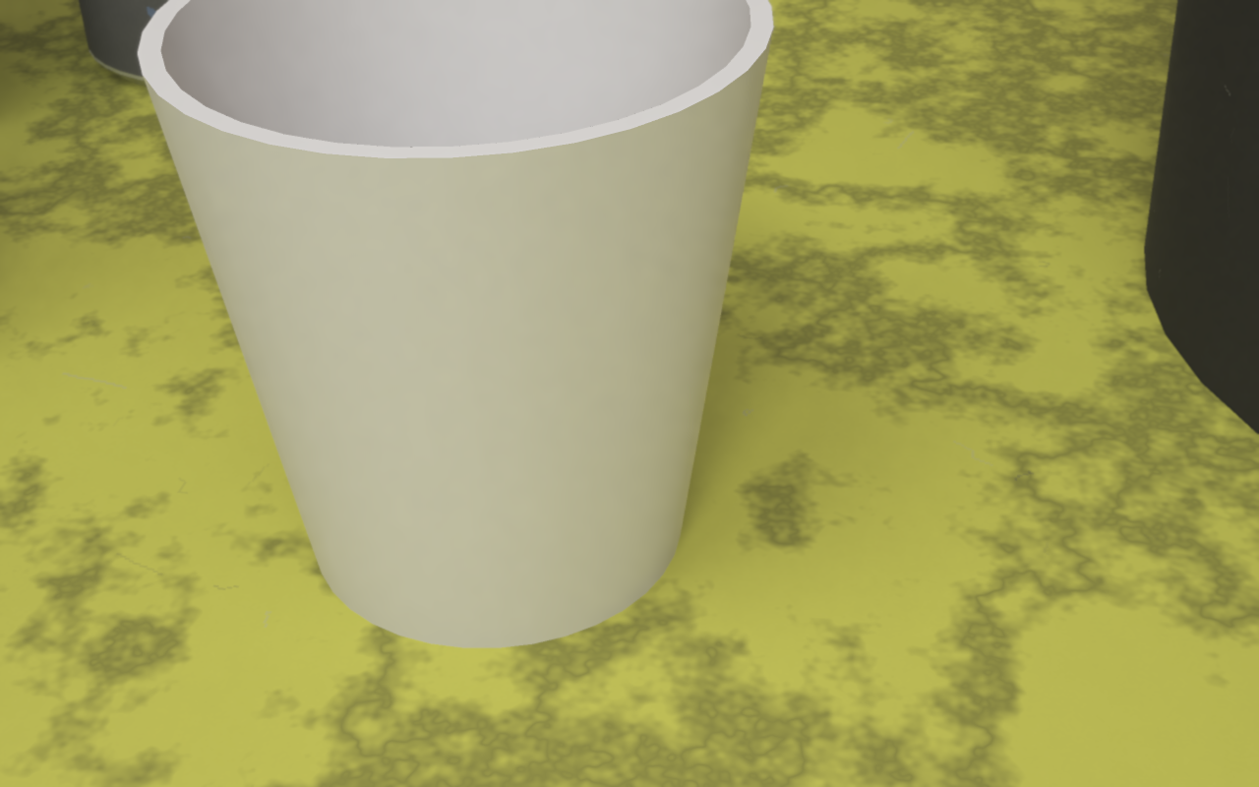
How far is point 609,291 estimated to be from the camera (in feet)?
0.722

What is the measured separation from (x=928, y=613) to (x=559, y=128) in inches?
3.83

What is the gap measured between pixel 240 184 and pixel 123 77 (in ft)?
0.803

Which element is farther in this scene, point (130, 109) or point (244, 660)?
point (130, 109)

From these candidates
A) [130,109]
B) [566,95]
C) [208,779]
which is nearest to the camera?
[208,779]

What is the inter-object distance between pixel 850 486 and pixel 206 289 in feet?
0.465

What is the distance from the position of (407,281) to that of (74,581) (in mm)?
97

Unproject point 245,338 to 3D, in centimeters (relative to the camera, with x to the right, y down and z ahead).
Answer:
(-5.3, -0.8, 23.9)

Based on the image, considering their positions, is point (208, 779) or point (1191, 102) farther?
point (1191, 102)

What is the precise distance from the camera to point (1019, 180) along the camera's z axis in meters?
0.383

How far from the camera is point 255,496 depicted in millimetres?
292

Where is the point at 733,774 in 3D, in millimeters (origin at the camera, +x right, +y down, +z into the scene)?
(14, 52, 237)

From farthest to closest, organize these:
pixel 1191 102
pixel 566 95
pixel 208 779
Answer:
1. pixel 1191 102
2. pixel 566 95
3. pixel 208 779

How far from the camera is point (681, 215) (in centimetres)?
22.1

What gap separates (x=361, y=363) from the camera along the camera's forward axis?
8.80 inches

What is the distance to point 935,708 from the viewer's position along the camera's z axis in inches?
9.71

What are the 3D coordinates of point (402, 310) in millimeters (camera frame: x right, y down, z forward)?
(-28, -10, 215)

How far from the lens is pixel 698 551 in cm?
27.7

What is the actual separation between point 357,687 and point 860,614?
0.251ft

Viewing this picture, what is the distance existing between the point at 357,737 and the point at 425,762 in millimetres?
11

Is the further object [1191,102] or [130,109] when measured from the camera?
[130,109]

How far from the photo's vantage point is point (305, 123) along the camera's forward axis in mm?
269

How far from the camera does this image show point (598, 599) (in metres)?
0.259
